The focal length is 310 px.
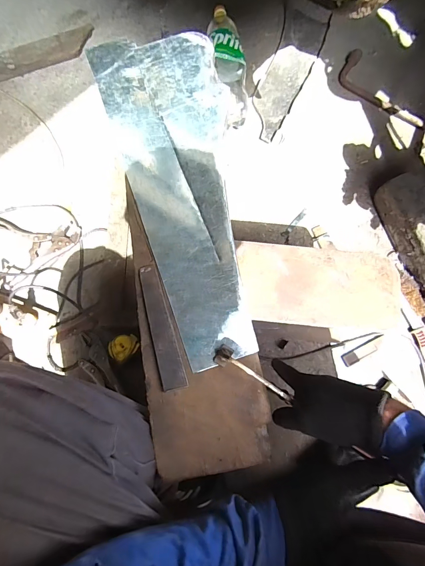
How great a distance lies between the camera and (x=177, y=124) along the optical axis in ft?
1.678

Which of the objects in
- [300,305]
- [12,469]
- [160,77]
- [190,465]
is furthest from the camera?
[160,77]

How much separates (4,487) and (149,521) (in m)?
0.150

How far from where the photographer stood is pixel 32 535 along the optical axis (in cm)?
24.2

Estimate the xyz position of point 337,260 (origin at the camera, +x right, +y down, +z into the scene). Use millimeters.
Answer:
(195, -34, 498)

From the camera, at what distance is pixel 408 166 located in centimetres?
82.1

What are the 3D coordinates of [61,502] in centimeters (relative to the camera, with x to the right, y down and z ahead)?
(-13.0, 18.9, 26.0)

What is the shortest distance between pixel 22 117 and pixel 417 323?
1120 mm

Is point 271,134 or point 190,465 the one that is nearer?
point 190,465

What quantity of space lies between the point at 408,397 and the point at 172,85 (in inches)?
30.37

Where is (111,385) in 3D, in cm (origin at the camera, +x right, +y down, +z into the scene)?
(-22.1, 22.3, 67.2)

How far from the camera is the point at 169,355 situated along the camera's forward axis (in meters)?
0.417

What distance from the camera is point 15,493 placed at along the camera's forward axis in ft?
0.790

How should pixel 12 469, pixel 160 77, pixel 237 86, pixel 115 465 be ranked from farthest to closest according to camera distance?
pixel 237 86 → pixel 160 77 → pixel 115 465 → pixel 12 469

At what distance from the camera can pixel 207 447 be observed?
1.309 ft

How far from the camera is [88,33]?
0.917 meters

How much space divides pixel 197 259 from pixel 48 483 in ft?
1.016

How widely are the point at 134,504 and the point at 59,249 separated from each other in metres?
0.607

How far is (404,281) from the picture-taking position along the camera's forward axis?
74.3 centimetres

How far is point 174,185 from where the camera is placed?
1.599ft

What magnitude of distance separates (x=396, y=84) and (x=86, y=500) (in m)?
1.139

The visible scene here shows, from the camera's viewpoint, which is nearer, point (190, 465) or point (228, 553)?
point (228, 553)
